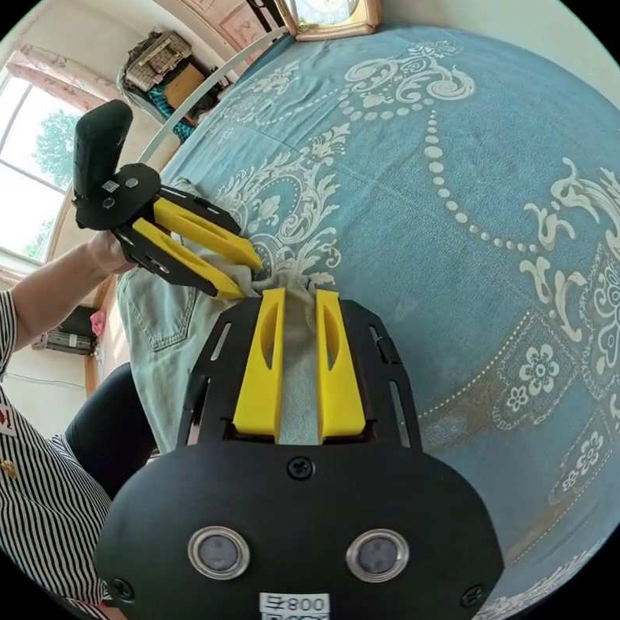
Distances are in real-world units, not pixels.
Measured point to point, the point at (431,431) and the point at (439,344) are 2in apart.
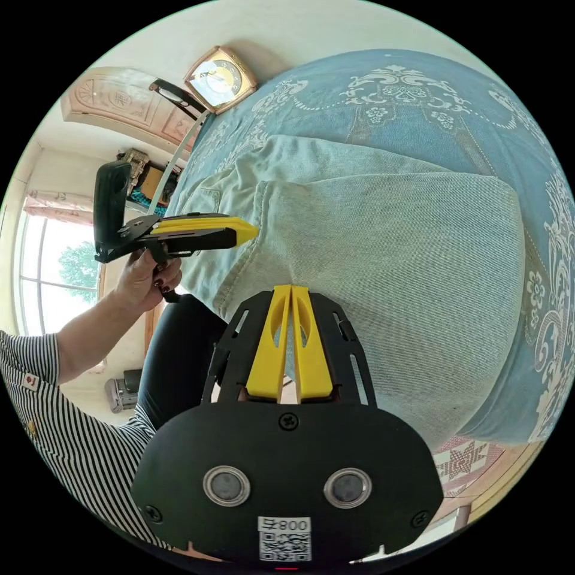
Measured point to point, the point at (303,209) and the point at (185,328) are 12in apart.
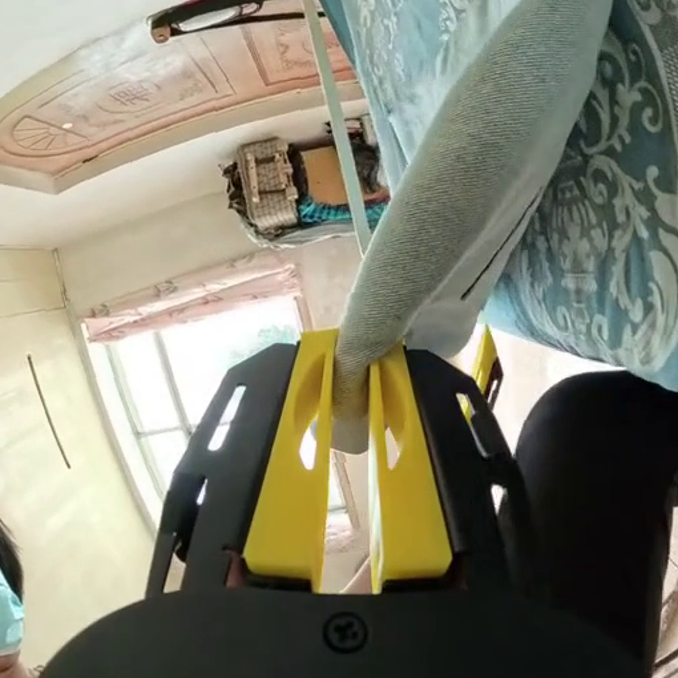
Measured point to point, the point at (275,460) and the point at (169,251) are 117in apart.
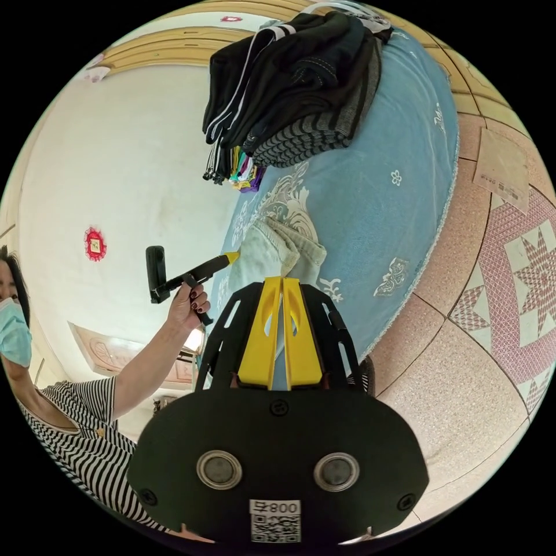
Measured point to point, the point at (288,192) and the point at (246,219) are 16in apart.
